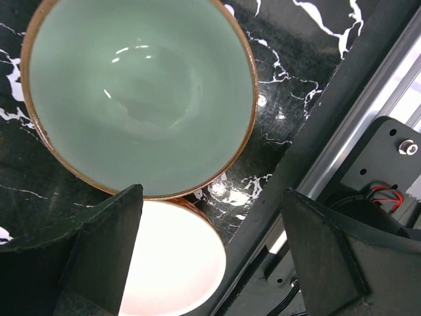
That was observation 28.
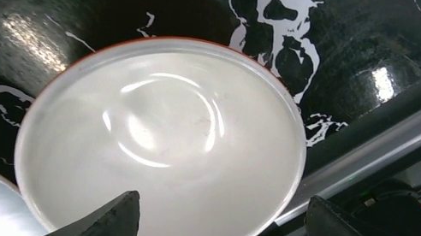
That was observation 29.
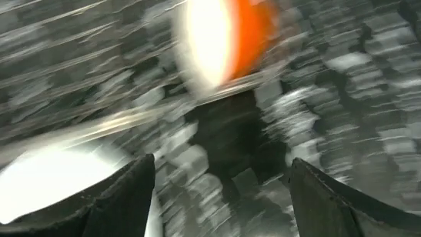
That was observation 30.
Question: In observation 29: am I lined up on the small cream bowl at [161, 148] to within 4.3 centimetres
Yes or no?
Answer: Yes.

